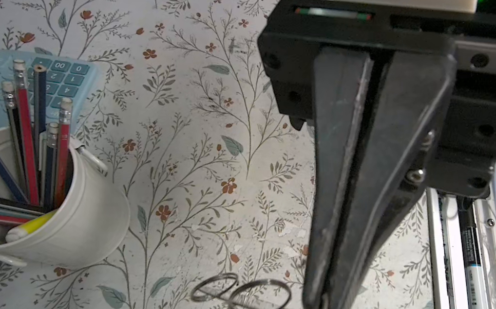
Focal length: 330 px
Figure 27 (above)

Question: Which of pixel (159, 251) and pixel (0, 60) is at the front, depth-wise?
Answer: Pixel (159, 251).

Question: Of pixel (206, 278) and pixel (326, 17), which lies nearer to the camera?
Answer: Pixel (326, 17).

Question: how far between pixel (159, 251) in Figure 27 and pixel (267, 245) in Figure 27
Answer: About 115 mm.

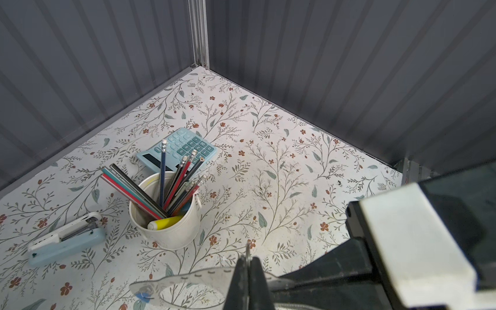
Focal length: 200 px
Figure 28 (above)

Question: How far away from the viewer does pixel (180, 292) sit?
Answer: About 334 mm.

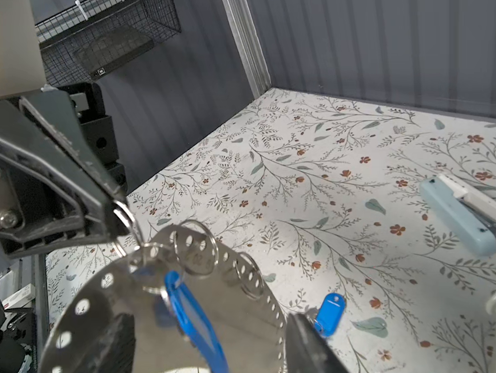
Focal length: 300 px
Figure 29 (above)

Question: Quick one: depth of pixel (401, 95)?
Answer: About 619 mm.

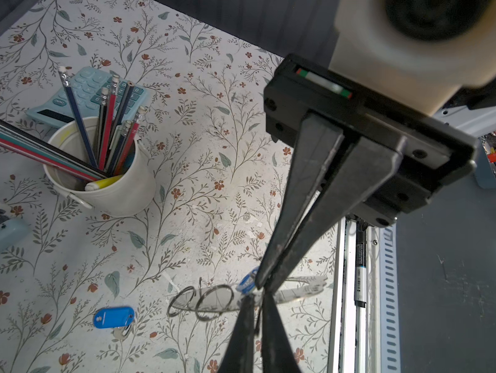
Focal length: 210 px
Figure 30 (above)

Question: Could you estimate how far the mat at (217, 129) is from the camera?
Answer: About 430 mm.

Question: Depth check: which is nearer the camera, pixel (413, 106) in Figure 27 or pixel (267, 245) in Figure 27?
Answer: Pixel (413, 106) in Figure 27.

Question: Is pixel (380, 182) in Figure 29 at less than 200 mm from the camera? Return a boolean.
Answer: False

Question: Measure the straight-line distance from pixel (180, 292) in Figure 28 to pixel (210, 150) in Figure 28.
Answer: About 276 mm.

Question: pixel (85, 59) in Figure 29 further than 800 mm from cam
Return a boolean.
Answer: False

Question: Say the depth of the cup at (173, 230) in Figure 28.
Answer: About 295 mm.

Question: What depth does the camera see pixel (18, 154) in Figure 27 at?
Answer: About 319 mm.

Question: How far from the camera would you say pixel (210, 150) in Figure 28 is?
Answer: About 487 mm.

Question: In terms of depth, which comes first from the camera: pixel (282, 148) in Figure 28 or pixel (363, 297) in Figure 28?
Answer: Pixel (363, 297) in Figure 28.

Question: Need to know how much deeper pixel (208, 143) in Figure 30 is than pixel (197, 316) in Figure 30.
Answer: About 100 mm.

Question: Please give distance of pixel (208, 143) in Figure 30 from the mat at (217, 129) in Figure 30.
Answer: About 35 mm.

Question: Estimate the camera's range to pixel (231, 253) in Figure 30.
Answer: About 356 mm.

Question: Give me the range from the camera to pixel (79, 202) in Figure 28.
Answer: About 398 mm.

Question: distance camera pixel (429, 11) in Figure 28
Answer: About 364 mm.

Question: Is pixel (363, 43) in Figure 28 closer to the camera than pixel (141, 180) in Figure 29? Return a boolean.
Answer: True

